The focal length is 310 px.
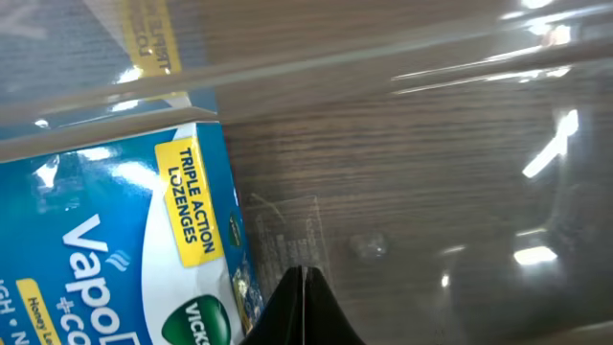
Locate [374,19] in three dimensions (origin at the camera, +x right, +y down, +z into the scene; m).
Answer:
(0.024, -0.056, 0.112)

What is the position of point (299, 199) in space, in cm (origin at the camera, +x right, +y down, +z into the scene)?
(-0.3, 1.0, 12.0)

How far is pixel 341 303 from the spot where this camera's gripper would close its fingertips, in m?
0.040

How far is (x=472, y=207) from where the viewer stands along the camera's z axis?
0.123 meters

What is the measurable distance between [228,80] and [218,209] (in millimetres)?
50

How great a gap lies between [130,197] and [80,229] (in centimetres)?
1.6

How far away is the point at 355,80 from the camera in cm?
11.4

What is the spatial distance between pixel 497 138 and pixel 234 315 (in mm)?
114

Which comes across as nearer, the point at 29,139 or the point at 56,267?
the point at 56,267

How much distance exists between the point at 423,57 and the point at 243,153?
76mm

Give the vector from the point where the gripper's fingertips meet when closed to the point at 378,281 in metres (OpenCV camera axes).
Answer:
(0.030, 0.010, 0.031)

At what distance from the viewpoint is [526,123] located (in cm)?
11.9

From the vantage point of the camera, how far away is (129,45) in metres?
0.111

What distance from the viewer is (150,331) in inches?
3.45

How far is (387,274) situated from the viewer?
0.413 ft

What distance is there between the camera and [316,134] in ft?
0.383

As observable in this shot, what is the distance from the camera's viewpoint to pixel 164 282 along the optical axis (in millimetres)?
87

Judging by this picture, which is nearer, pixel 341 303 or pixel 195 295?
pixel 195 295

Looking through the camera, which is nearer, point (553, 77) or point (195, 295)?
point (195, 295)

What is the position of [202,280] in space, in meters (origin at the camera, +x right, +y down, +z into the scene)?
(-0.030, 0.030, 0.088)

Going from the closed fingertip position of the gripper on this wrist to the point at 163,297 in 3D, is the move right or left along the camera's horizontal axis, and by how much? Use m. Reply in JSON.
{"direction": "left", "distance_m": 0.040}

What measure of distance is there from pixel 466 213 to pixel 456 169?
1.9 cm

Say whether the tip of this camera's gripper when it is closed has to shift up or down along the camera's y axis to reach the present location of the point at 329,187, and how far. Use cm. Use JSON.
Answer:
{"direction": "up", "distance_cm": 2.8}

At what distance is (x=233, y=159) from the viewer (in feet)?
0.382

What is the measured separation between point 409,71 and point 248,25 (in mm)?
61
